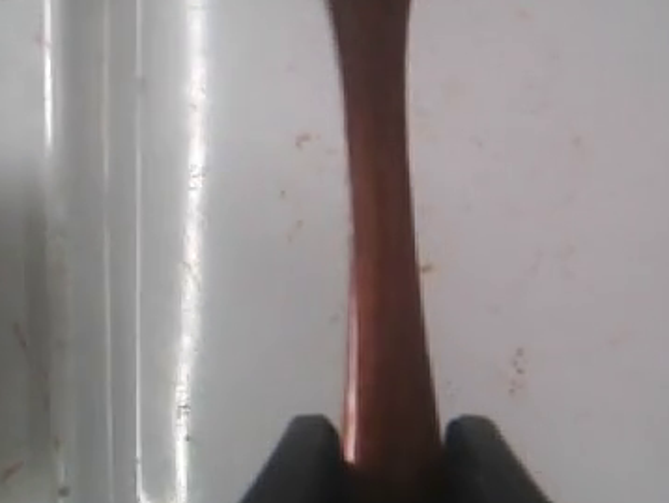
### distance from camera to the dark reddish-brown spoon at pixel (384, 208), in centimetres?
Approximately 10.9 centimetres

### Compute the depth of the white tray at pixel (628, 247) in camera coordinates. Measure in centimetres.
Approximately 23.0 centimetres

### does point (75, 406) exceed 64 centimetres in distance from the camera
No

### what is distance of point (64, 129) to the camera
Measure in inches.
Approximately 10.4 inches

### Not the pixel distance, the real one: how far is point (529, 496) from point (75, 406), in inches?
Approximately 7.8 inches

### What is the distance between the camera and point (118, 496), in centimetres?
Approximately 26.7 centimetres

